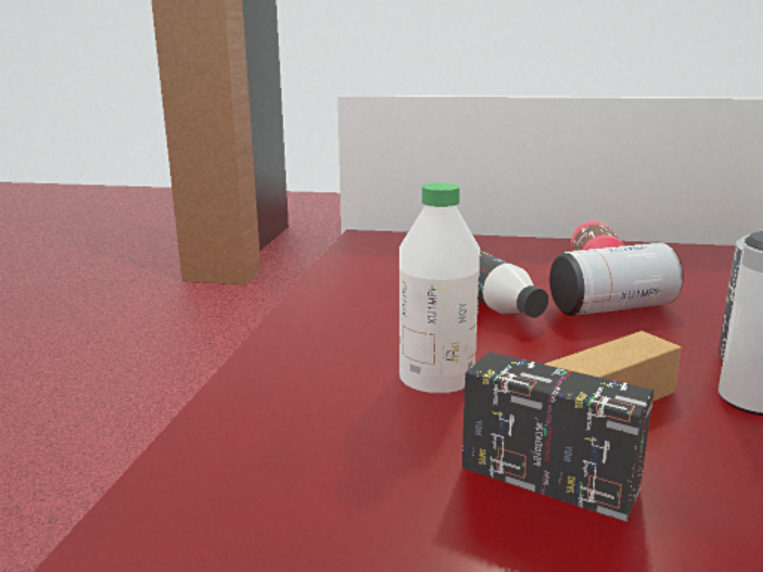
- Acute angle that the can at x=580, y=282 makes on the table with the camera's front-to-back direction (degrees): 75°
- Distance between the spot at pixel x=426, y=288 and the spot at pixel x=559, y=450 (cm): 17.0 centimeters
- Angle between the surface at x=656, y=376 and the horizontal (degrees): 90°
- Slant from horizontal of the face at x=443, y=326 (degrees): 90°
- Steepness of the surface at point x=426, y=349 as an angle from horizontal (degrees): 90°
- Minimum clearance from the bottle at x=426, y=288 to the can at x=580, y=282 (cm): 15.1 centimeters
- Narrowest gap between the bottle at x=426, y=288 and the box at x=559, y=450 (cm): 7.8 centimeters
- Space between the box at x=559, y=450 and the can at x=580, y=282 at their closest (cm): 24.9 centimeters
